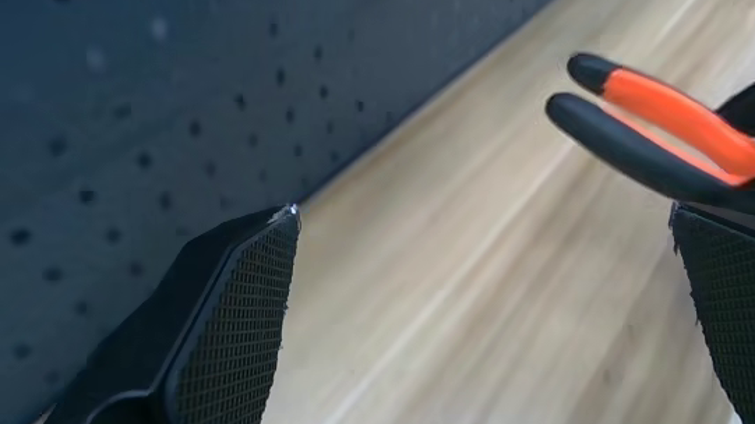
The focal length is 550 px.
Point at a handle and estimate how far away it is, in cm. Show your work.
Location: (646, 98)
Endpoints: (671, 132), (691, 97)
Size in pixels = √((691 - 671)² + (132 - 97)²) = 40 px
Real size ≈ 1.6 cm
Depth = focal length · real size / size in pixels = 550 · 1.6 / 40 = 22.0 cm
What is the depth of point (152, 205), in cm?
22.7
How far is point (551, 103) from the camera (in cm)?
21.5
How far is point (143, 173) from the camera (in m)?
0.21
